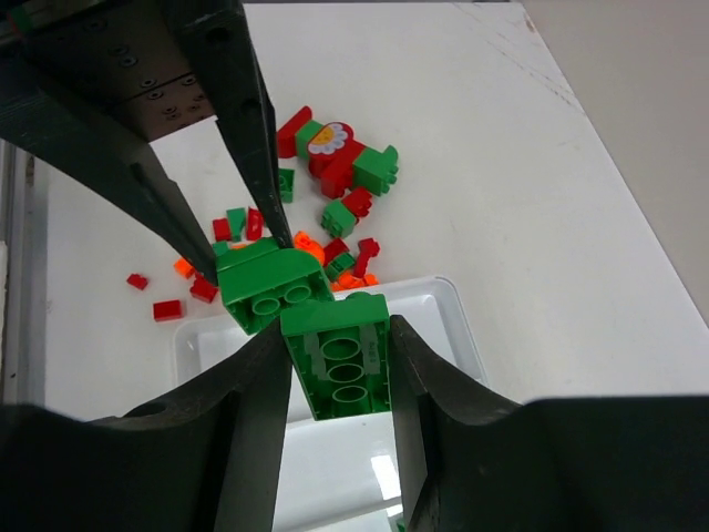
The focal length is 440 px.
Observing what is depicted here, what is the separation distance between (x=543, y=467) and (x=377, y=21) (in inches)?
28.07

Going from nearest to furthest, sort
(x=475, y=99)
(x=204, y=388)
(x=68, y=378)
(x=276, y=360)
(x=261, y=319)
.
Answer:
(x=204, y=388) → (x=276, y=360) → (x=261, y=319) → (x=68, y=378) → (x=475, y=99)

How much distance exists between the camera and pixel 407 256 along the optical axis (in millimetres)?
484

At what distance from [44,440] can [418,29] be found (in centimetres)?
72.4

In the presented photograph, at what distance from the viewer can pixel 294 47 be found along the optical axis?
0.588m

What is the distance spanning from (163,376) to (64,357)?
8.8cm

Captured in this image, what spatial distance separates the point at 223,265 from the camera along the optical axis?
8.18 inches

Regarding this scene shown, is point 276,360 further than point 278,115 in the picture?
No

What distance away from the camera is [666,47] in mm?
498

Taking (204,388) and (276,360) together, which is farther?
(276,360)

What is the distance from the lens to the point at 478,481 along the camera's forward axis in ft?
0.169

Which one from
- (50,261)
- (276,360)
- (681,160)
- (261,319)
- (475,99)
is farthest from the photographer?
(475,99)

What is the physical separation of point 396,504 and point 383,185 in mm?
306

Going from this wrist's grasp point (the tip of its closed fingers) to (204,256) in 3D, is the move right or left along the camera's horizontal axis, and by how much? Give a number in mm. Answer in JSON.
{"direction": "left", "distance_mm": 65}

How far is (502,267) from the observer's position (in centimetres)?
49.8

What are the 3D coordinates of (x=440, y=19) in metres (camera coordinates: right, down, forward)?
(0.128, -0.382, 0.664)

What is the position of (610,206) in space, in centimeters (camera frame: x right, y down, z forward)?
(32.9, -8.1, 56.1)

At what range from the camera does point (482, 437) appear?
0.043m

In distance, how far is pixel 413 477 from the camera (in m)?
0.084

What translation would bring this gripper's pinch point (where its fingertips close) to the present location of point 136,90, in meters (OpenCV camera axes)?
(-0.078, -0.087, 0.014)

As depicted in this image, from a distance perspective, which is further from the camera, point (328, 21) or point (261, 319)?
point (328, 21)

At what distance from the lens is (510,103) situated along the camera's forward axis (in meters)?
0.612

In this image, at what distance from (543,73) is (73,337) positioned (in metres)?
0.692

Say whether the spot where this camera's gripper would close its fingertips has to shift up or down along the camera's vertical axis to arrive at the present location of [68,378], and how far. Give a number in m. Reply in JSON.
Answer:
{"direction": "down", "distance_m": 0.076}

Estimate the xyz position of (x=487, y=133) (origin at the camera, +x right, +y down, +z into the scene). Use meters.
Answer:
(0.175, -0.181, 0.581)

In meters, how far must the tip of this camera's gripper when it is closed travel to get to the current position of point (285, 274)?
0.060

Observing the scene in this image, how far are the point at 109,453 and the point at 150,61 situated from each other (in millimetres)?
147
